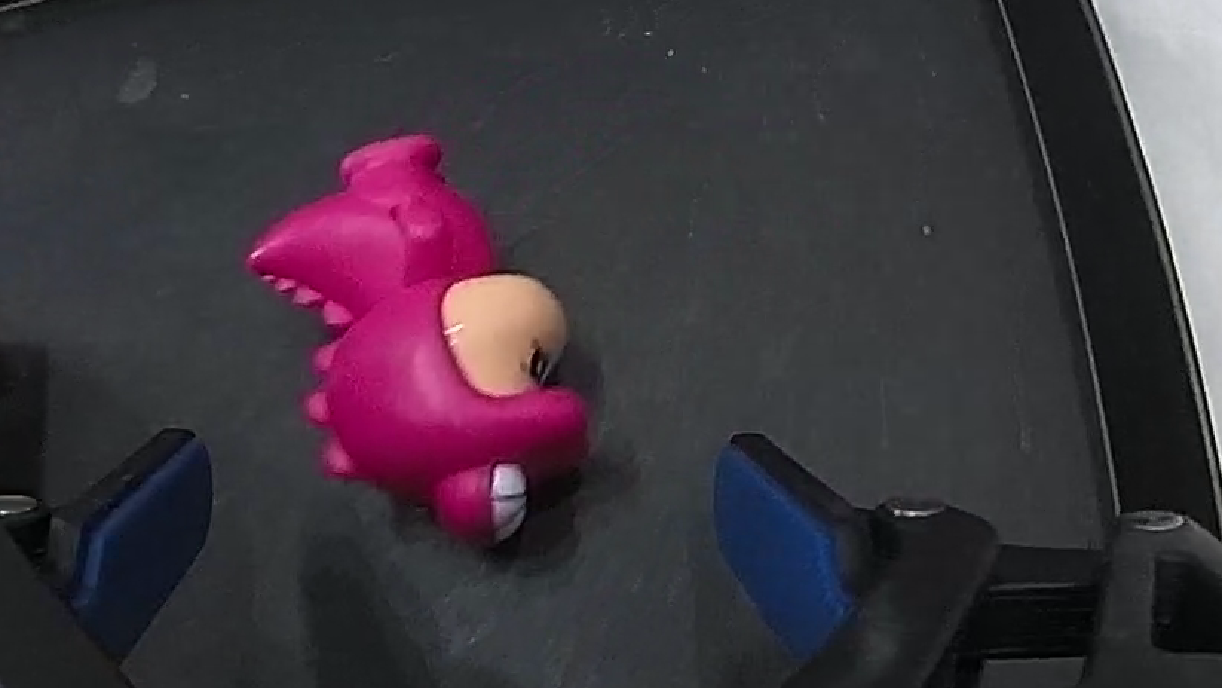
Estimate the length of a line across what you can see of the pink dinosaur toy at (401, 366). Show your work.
Real size ≈ 3.6 cm
Edges: (323, 427), (521, 274)
Size in pixels = √((521 - 323)² + (427 - 274)²) = 250 px
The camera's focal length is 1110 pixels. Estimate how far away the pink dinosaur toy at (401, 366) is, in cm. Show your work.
Distance = focal length × real size / size in pixels = 1110 × 3.6 / 250 = 16.0 cm
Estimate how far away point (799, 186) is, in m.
0.182
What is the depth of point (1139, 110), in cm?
16.9
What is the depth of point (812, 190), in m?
0.181
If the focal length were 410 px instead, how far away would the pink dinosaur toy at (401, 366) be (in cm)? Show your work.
Distance = focal length × real size / size in pixels = 410 × 3.6 / 250 = 5.9 cm
